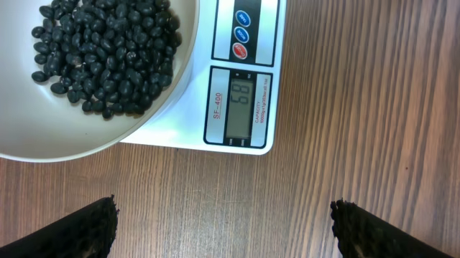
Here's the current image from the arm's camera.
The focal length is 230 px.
Question: What is the Euclidean distance from the gripper fingertips to the display, in centimeters?
Answer: Around 11.7 centimetres

Question: how far are the fingertips from the scale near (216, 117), in centimeters?
Answer: Around 11.6 centimetres

Question: Left of the end effector or right of it, where's the bowl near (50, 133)?
Answer: Left

Question: Would the gripper still be short of the bowl after advancing 5 centimetres in the direction it points? (Y/N)
Answer: Y

